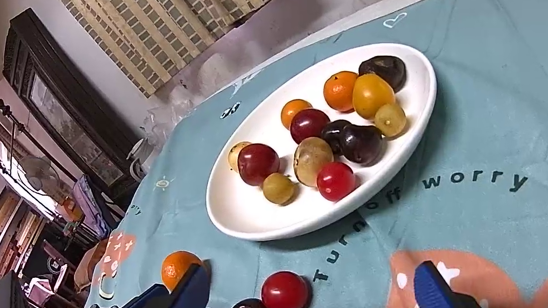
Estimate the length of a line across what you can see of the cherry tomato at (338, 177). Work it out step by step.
Physical size ≈ 2.7 cm
Edges: (319, 191), (351, 169)
Apparent size = √((351 − 319)² + (191 − 169)²) = 39 px
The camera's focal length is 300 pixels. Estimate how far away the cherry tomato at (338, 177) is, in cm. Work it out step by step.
Depth = focal length × physical size / apparent size = 300 × 2.7 / 39 = 20.8 cm
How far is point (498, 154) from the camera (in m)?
0.167
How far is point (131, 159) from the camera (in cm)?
102.6
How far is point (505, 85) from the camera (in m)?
0.190
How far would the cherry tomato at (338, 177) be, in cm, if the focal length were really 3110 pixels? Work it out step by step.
Depth = focal length × physical size / apparent size = 3110 × 2.7 / 39 = 215.3 cm
